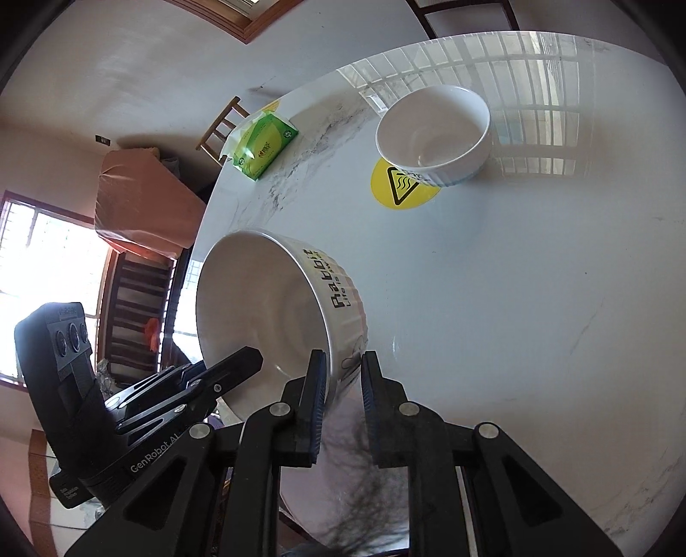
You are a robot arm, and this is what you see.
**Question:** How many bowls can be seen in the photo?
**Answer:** Two bowls

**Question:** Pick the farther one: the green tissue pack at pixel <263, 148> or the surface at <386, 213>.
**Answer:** The green tissue pack at pixel <263, 148>

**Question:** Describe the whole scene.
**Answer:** A black gripper holds a white bowl with dark lettering above a glossy, white marble-patterned table, with another black gripper device at the left. A second white bowl sits on the table near a yellow warning sticker, and a green tissue pack lies near the table's edge. Wooden chairs, a bright window and something draped in an orange-brown cover are in the room behind.

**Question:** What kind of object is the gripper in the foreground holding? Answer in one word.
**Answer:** Bowl

